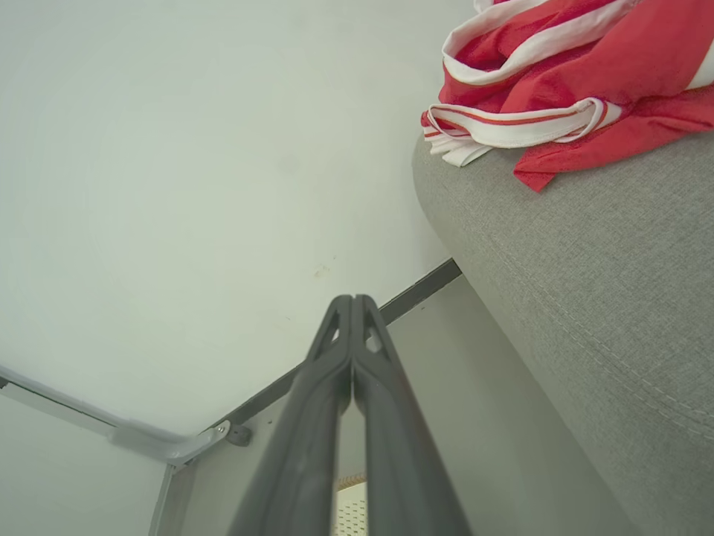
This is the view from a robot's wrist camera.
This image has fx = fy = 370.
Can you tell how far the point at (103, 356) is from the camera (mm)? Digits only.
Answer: 764
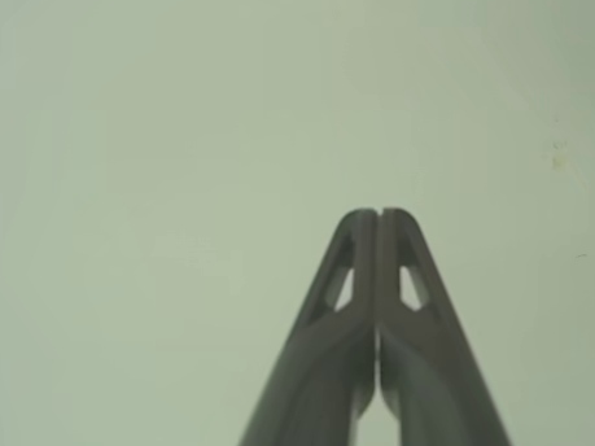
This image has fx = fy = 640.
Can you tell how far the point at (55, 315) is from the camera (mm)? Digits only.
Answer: 712
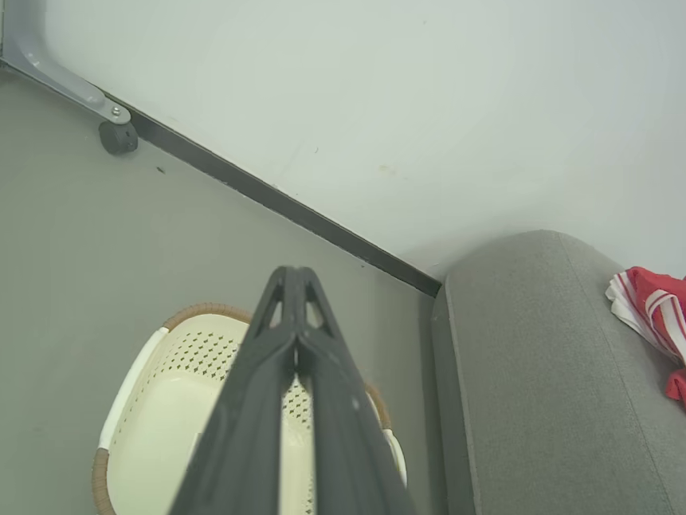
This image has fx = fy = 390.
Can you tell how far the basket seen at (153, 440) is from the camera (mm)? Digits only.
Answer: 453
